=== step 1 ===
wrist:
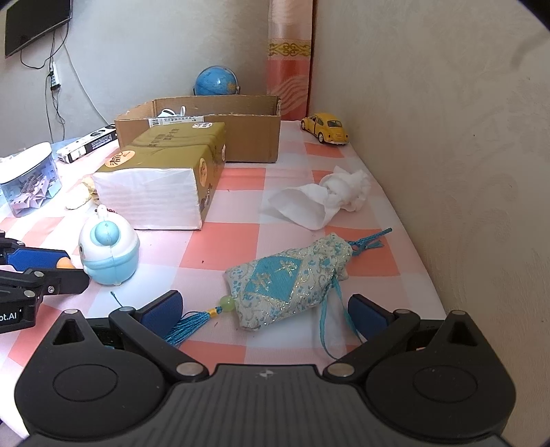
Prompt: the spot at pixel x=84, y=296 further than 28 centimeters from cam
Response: No

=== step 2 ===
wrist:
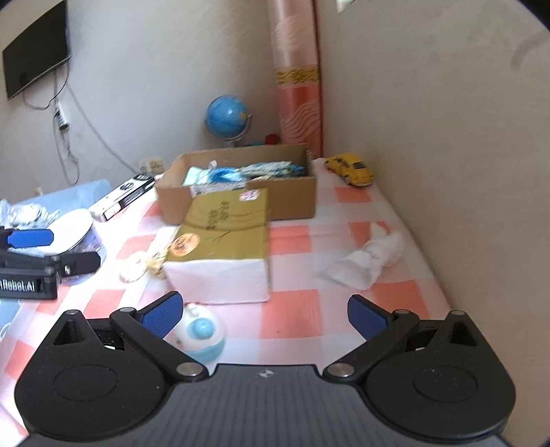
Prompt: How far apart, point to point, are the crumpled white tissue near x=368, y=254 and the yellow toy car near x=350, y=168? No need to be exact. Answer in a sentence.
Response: The actual distance between the crumpled white tissue near x=368, y=254 and the yellow toy car near x=350, y=168 is close to 23 centimeters.

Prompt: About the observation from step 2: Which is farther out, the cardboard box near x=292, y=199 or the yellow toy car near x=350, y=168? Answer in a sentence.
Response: Comparing the yellow toy car near x=350, y=168 and the cardboard box near x=292, y=199, the more distant object is the yellow toy car.

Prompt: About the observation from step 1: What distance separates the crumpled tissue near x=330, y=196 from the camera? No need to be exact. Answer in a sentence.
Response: Looking through the camera, the crumpled tissue near x=330, y=196 is about 21 centimeters away.

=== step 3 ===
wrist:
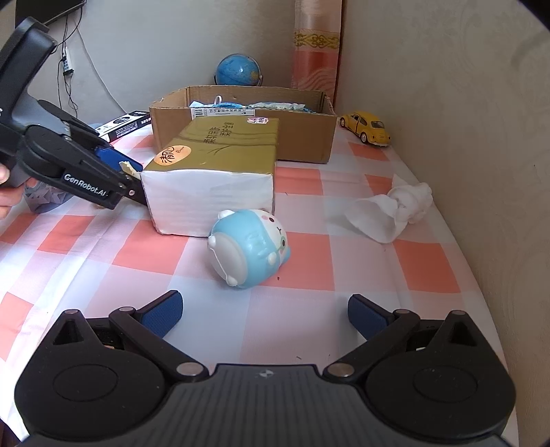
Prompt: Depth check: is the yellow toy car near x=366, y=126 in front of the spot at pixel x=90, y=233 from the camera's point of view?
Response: No

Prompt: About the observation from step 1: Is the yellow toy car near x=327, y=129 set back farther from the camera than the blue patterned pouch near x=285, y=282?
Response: Yes

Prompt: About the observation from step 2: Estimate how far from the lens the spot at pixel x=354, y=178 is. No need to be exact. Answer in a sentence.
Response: Seen from the camera, the spot at pixel x=354, y=178 lies at a depth of 42 centimeters.

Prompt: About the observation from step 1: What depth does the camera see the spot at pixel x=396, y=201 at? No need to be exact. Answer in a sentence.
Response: Relative to the camera, the spot at pixel x=396, y=201 sits at a depth of 25 centimeters.

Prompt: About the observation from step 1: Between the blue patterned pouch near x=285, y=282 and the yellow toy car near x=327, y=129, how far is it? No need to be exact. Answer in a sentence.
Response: From the yellow toy car near x=327, y=129 to the blue patterned pouch near x=285, y=282 it is 33 centimeters.

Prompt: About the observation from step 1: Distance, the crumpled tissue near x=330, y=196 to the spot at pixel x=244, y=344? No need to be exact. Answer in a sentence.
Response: A straight line from the crumpled tissue near x=330, y=196 to the spot at pixel x=244, y=344 would be 14 centimeters long.

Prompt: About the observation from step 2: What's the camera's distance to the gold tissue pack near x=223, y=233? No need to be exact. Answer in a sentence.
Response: The picture puts the gold tissue pack near x=223, y=233 at a depth of 24 centimeters.

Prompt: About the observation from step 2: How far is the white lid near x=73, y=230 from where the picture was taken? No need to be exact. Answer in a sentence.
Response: Looking through the camera, the white lid near x=73, y=230 is about 28 centimeters away.

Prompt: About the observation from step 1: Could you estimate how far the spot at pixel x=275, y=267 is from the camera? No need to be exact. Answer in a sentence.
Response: The spot at pixel x=275, y=267 sits 15 centimeters from the camera.

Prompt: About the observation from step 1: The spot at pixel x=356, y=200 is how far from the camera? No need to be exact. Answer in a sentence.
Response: From the lens, the spot at pixel x=356, y=200 is about 22 centimeters away.

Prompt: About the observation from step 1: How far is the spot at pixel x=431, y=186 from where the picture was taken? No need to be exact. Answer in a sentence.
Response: The picture puts the spot at pixel x=431, y=186 at a depth of 19 centimeters.

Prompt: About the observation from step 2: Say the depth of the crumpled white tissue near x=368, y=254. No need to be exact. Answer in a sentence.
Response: The picture puts the crumpled white tissue near x=368, y=254 at a depth of 24 centimeters.

